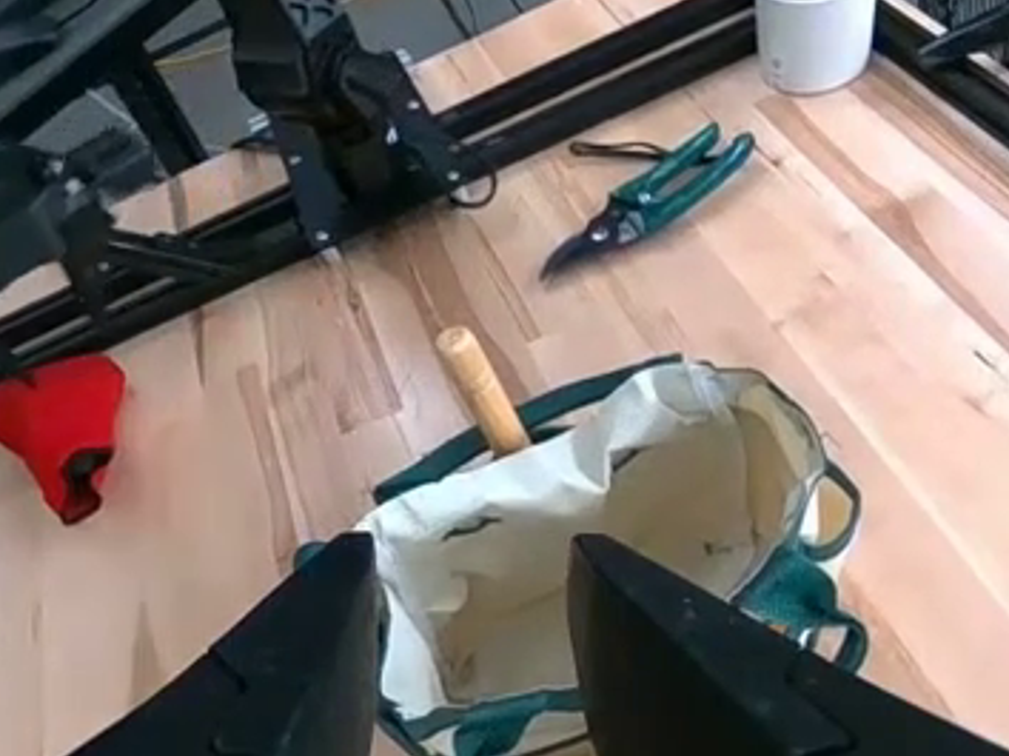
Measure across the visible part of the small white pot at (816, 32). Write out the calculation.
Actual span ≈ 7.4 cm
Edges: (756, 17), (873, 17)
Span in pixels = 873 − 756 = 117 px
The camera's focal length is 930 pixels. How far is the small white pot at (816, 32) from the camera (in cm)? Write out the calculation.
Depth = focal length × actual span / span in pixels = 930 × 7.4 / 117 = 58.8 cm
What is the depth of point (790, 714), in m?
0.064
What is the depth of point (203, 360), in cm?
68.6
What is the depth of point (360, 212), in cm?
70.9
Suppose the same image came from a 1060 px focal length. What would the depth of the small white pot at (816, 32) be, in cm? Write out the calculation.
Depth = focal length × actual span / span in pixels = 1060 × 7.4 / 117 = 67.0 cm
